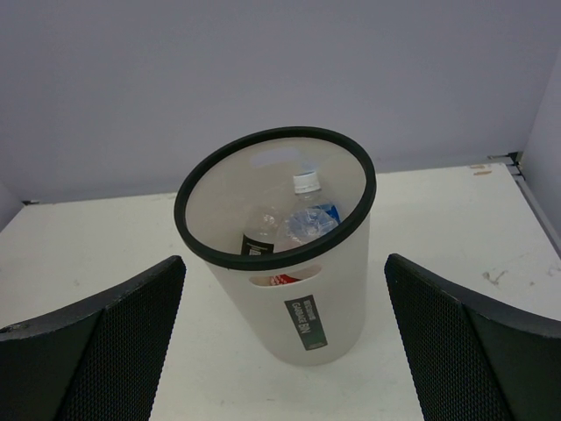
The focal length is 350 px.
Lateral offset direction of the white cylindrical black-rimmed plastic bin at [308, 320] relative to the TCP: left or right?
Answer:
right
Tell me the along-axis distance from the gripper's tips to the white cylindrical black-rimmed plastic bin at [308, 320]. Answer in centimetres.
Answer:
5.9
